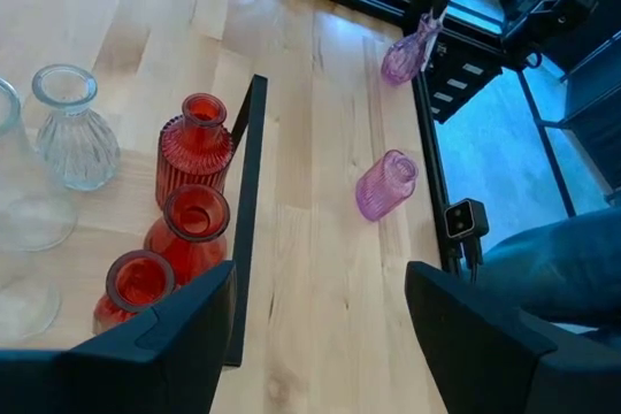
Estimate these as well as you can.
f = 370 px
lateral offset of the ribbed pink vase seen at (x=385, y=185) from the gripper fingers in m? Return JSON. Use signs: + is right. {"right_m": 0.11}
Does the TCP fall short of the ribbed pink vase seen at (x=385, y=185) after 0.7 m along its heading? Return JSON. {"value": false}
